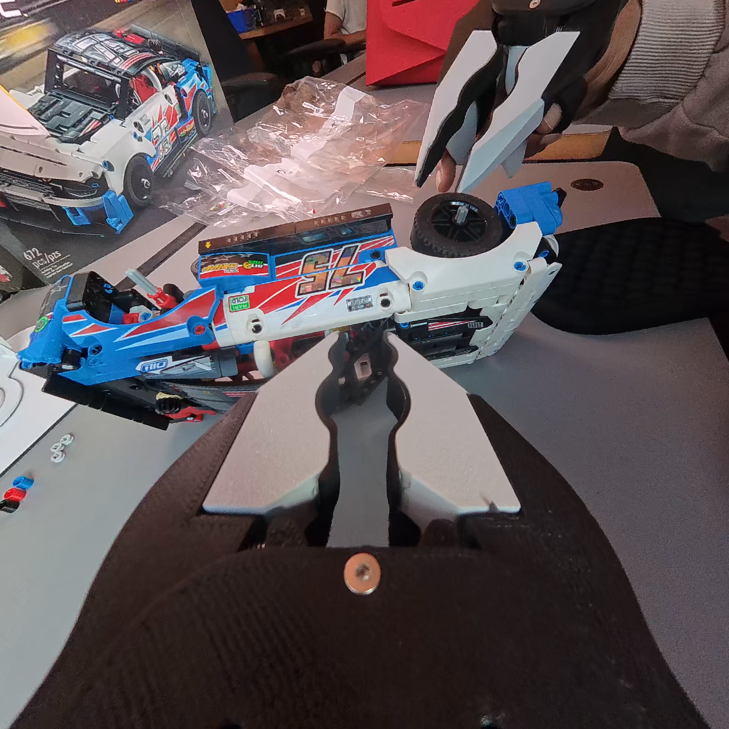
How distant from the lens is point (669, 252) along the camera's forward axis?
0.865 feet

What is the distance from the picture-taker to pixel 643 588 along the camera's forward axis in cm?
14.5

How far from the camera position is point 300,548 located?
0.053 meters

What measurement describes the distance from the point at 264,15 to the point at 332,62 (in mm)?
573

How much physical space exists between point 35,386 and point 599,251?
535 mm

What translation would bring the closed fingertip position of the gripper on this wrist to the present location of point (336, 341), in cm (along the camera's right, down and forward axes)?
(-1.1, 0.5, -3.1)

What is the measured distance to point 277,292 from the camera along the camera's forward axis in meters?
0.145

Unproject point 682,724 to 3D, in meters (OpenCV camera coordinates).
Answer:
(0.041, 0.046, 0.039)

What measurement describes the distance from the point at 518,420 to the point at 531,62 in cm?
22.0

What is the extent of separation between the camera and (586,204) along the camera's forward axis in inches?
14.39

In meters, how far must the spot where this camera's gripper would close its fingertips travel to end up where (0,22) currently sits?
0.519

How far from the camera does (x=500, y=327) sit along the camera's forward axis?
18.3cm

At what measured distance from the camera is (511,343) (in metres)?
0.250

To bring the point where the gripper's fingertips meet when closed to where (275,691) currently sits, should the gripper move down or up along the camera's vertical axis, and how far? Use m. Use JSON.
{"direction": "down", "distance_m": 0.056}

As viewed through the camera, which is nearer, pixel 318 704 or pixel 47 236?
pixel 318 704

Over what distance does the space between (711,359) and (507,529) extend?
26.9 centimetres

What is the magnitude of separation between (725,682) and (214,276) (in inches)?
10.85

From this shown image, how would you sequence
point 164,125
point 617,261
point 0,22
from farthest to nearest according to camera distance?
1. point 164,125
2. point 0,22
3. point 617,261

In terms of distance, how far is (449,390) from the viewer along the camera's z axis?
0.318 ft

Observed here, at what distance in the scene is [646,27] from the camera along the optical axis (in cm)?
21.4

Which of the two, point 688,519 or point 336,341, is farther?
point 688,519

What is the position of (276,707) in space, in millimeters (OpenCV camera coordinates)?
(-11, 42, 38)

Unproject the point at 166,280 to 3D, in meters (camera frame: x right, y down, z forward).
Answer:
(-0.250, -0.106, 0.386)

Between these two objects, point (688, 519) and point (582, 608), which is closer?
point (582, 608)

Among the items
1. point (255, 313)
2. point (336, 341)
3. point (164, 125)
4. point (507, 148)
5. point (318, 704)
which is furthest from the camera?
point (164, 125)

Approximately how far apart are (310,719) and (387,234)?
161 millimetres

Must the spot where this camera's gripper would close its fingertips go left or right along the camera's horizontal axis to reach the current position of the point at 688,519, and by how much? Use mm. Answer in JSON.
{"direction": "right", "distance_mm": 169}
